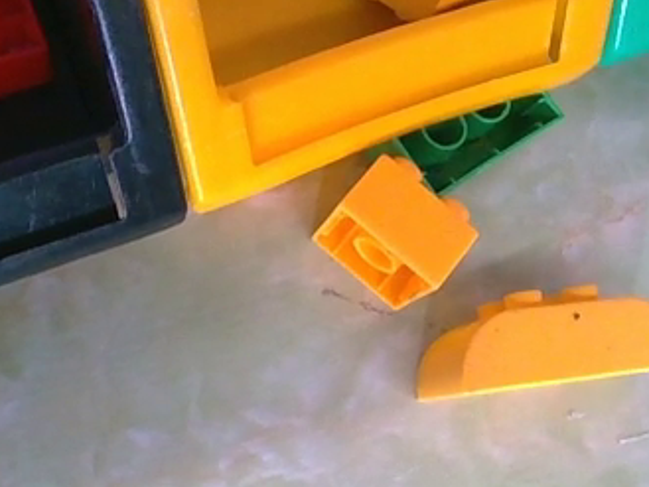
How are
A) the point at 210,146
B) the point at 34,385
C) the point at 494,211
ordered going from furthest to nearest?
the point at 494,211 > the point at 34,385 > the point at 210,146

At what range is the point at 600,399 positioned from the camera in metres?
0.230

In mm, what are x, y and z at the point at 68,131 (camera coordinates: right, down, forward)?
(-68, -30, 201)

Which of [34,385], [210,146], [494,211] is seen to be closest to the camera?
[210,146]

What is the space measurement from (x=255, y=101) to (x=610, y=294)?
128 millimetres

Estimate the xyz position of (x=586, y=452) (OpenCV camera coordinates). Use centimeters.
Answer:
(7.3, 5.9, 22.4)

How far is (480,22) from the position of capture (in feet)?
0.642

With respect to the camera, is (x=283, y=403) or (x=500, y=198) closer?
(x=283, y=403)

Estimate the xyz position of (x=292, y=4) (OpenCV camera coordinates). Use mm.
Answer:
(-10, -71, 232)

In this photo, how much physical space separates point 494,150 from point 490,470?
0.286 ft

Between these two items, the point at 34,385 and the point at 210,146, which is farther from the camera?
the point at 34,385

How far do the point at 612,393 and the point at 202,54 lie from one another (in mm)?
154

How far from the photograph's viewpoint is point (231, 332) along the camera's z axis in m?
0.208

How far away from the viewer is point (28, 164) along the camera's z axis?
0.525ft

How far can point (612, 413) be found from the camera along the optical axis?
229 millimetres

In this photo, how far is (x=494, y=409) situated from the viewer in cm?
22.1

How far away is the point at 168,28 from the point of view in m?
0.152

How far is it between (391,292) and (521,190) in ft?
0.184

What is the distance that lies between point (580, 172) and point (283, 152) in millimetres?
108

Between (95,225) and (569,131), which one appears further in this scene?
(569,131)

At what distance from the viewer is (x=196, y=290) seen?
20.8cm

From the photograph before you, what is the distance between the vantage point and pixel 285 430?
0.205 meters
